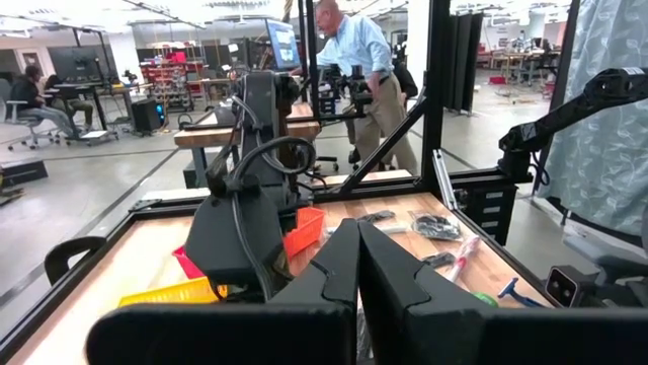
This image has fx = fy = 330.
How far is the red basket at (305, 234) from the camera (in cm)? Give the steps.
Physical size: about 11.4 cm
Opposite edges: (293, 257), (316, 209)
Size in the image = sqrt((316 - 293)^2 + (257 - 209)^2) = 53 px
Distance = focal length * physical size / size in the image = 330 * 11.4 / 53 = 71.0 cm
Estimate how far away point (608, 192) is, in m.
2.420
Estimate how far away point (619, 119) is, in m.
2.324
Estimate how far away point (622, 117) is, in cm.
230.2
